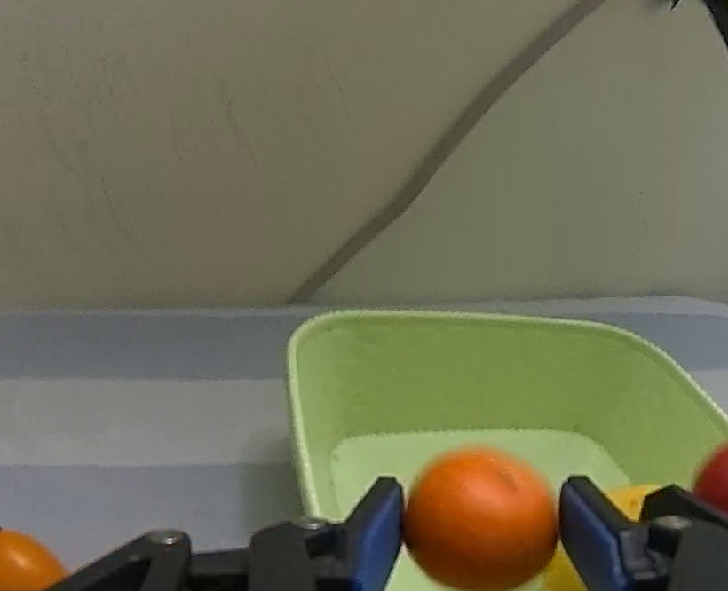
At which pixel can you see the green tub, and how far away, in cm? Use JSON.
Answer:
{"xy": [389, 351], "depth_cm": 27.0}

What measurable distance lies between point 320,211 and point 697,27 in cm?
26.0

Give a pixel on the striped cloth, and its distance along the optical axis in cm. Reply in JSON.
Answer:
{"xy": [33, 405], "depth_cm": 26.7}

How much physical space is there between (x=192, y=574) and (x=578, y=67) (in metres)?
0.34

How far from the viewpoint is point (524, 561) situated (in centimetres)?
12.7

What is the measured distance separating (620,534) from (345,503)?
0.504 feet

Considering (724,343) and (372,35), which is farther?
(724,343)

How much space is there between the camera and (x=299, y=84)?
319 millimetres

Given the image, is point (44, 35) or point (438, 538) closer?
point (438, 538)

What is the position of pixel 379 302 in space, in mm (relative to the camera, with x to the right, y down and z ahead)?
(9, 4, 402)

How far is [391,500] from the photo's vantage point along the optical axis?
0.438 feet

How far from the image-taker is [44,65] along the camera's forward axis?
0.900 feet

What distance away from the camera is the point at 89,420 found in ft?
0.87

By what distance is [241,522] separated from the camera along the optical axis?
0.23 metres

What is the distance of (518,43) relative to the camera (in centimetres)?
33.7

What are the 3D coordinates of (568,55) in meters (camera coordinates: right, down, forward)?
(0.111, -0.139, 0.347)

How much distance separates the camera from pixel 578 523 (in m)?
0.12

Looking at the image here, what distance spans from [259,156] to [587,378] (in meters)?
0.20
